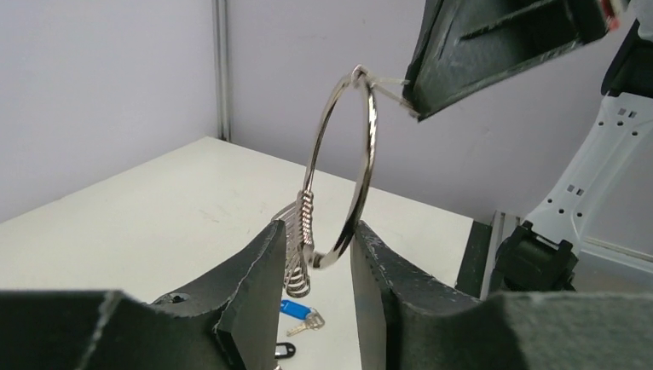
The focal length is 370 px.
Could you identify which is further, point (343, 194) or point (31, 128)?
point (343, 194)

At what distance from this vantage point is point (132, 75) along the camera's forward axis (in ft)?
2.396

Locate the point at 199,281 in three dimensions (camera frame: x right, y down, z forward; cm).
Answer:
(-3.0, 2.2, 8.5)

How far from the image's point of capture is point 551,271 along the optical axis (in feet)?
1.407

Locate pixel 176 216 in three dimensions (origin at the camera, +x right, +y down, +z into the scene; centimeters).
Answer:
(-27.2, 5.8, 66.7)

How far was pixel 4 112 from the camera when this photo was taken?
1.842 feet

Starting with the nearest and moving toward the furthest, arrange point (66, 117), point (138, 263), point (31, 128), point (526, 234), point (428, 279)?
point (428, 279), point (526, 234), point (138, 263), point (31, 128), point (66, 117)

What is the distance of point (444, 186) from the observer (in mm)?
806

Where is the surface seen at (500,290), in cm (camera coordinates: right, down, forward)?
(24.0, 14.5, 50.9)

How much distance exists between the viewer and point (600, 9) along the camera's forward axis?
0.511 ft

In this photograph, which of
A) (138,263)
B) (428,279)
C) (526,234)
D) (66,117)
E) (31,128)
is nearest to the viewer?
(428,279)

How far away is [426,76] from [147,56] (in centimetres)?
75.3

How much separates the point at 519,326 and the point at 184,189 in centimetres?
77.8

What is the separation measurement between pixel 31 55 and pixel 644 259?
1.110m

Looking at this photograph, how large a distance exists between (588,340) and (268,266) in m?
0.081

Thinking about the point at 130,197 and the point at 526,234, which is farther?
the point at 130,197

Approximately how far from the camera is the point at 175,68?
81.7 cm

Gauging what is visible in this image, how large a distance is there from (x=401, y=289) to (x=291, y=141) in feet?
2.855

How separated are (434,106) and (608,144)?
1.174ft

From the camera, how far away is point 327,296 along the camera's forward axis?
0.533m

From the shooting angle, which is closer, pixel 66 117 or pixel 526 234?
pixel 526 234

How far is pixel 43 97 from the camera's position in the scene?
0.603 meters

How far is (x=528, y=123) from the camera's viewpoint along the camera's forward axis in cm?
68.5
